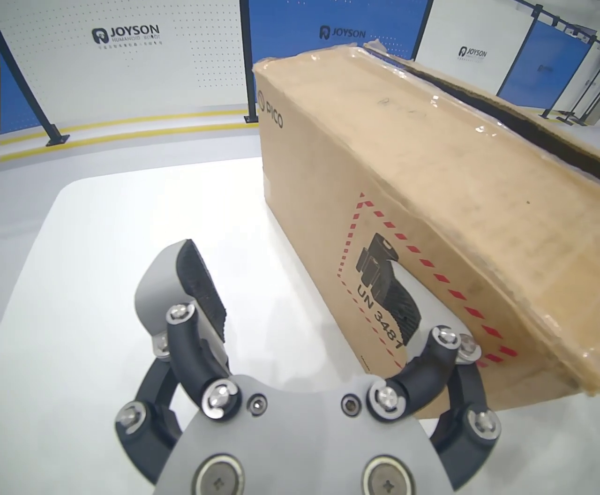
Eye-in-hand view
Operator: Say the depth of pixel (94, 333).
a. 29.3 centimetres b. 43.2 centimetres c. 19.8 centimetres
Robot: c
Operator: the camera and pixel (283, 322) less than 50 centimetres apart?
a. No b. Yes
Robot: b
Operator: From the camera, how far is pixel (335, 330)?
a. 21.9 centimetres b. 5.6 centimetres c. 11.0 centimetres d. 43.4 centimetres
Robot: a
Operator: nearer the camera? pixel (482, 236) or pixel (387, 199)
a. pixel (387, 199) b. pixel (482, 236)
Robot: b
Operator: Let me know the depth of pixel (279, 299).
a. 41.9 centimetres b. 23.6 centimetres c. 74.1 centimetres d. 131.2 centimetres
Robot: b
Operator: How far away does pixel (327, 205) sit from the point where this was shot?
a. 10.2 centimetres b. 16.0 centimetres
Robot: b
